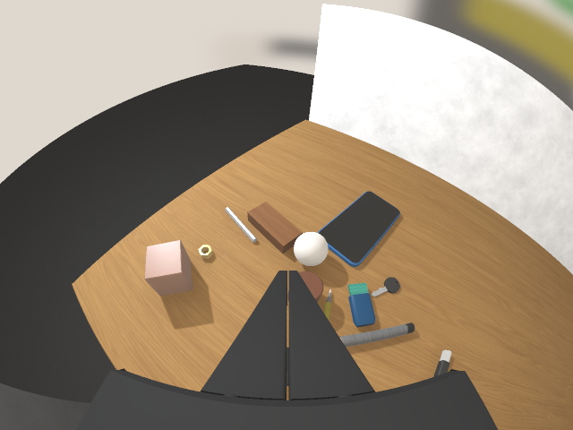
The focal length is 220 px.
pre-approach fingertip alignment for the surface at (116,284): Left by 23.1 cm, down by 7.3 cm
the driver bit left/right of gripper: Left
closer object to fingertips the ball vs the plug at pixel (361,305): The ball
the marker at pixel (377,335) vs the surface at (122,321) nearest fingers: The marker at pixel (377,335)
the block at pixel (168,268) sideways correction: Left by 12.8 cm
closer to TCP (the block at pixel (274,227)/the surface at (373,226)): The block at pixel (274,227)
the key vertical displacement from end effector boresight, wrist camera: Down by 8.1 cm
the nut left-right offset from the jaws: Left by 10.2 cm
